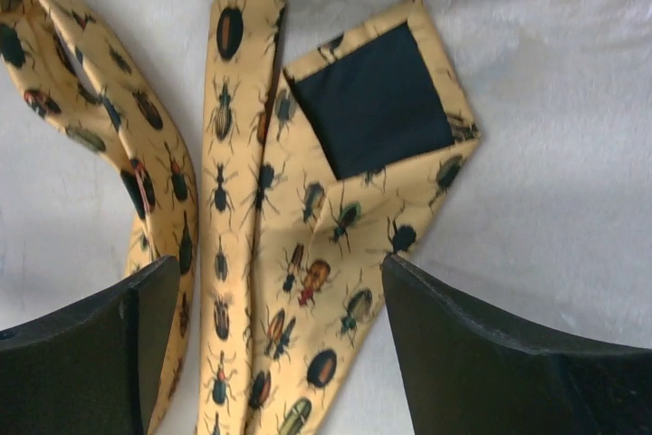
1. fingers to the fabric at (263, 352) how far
0.071 m.
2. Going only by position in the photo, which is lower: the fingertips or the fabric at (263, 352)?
The fabric at (263, 352).
